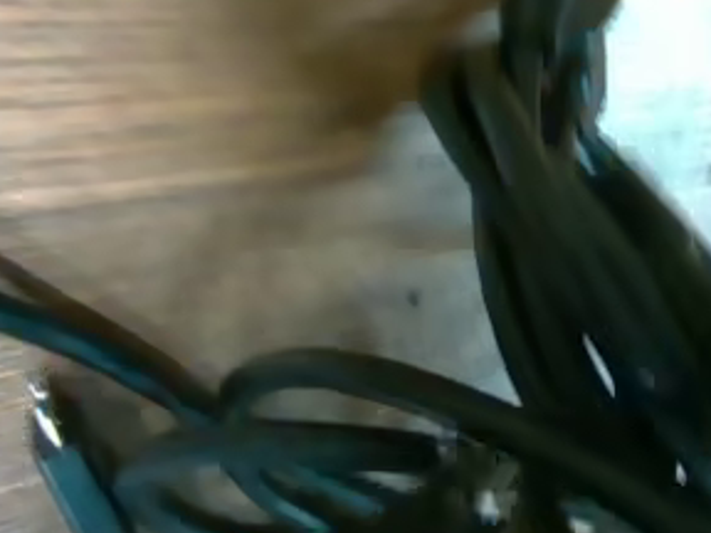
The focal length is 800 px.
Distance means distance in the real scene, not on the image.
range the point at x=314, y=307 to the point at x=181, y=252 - 1 inch
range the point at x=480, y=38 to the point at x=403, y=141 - 1 inch
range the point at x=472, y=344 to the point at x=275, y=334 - 2 inches
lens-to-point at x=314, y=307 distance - 6 inches
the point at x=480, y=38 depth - 6 inches
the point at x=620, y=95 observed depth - 7 inches
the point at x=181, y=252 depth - 6 inches
